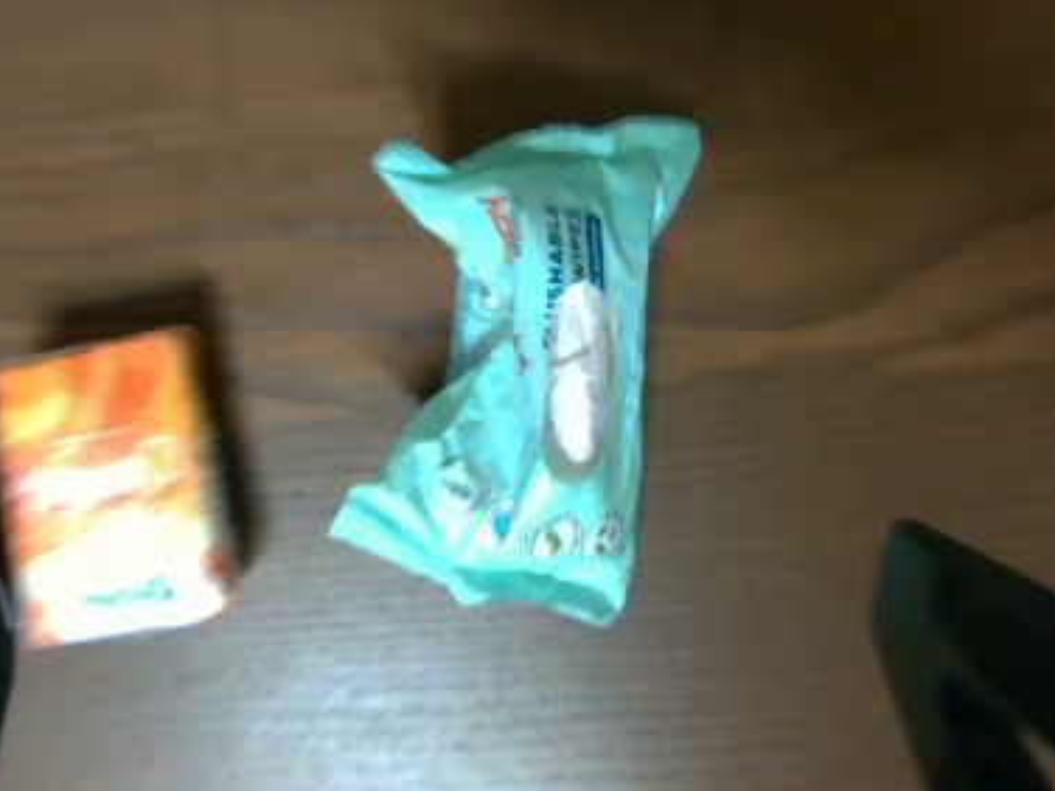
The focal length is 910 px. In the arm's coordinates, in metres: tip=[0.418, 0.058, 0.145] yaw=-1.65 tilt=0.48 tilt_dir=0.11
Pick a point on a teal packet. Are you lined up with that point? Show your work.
Teal packet: at (495, 511)
Going straight down, the gripper lands at: (467, 467)
Offset right in the image ≈ 0.006 m
Offset up in the image ≈ -0.010 m
Image right, in the arm's axes = (cos(yaw), sin(yaw)) = (cos(-1.65), sin(-1.65)) = (-0.079, -0.997)
Image up, in the arm's axes = (-sin(yaw), cos(yaw)) = (0.997, -0.079)
Move = offset right * image right + offset up * image up = 0.006 * (-0.079, -0.997) + (-0.010) * (0.997, -0.079) = (-0.010, -0.005) m
Target = tip + move = (0.418, 0.058) + (-0.010, -0.005) = (0.408, 0.053) m
Length of the move = sqrt((-0.010)^2 + (-0.005)^2) = 0.011 m
Lined up (within 0.02 m)? 0.011 < 0.02, so yes
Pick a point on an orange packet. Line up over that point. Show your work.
Orange packet: at (96, 410)
Going straight down, the gripper lands at: (467, 467)
Offset right in the image ≈ -0.092 m
Offset up in the image ≈ 0.012 m
Image right, in the arm's axes = (cos(yaw), sin(yaw)) = (cos(-1.65), sin(-1.65)) = (-0.079, -0.997)
Image up, in the arm's axes = (-sin(yaw), cos(yaw)) = (0.997, -0.079)
Move = offset right * image right + offset up * image up = -0.092 * (-0.079, -0.997) + 0.012 * (0.997, -0.079) = (0.019, 0.091) m
Target = tip + move = (0.418, 0.058) + (0.019, 0.091) = (0.437, 0.149) m
Length of the move = sqrt(0.019^2 + 0.091^2) = 0.093 m
Lined up before moving (within 0.02 m)? 0.093 >= 0.02, so no
